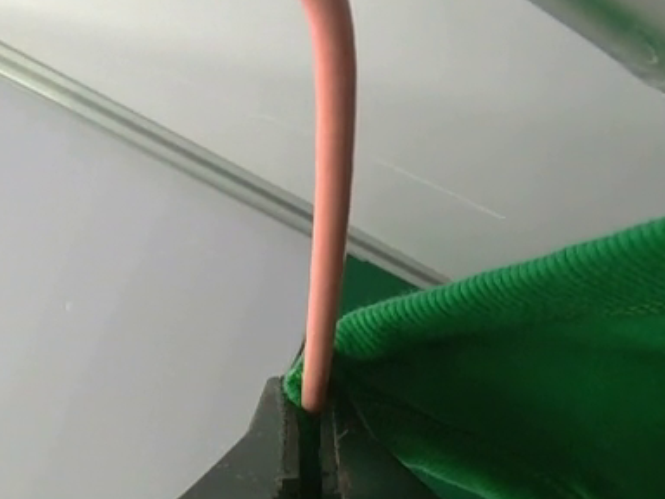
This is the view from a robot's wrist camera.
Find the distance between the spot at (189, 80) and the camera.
26 in

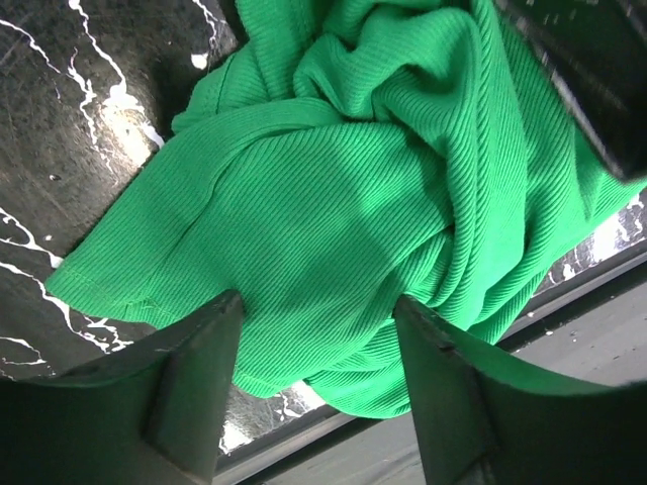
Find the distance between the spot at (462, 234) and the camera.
5 in

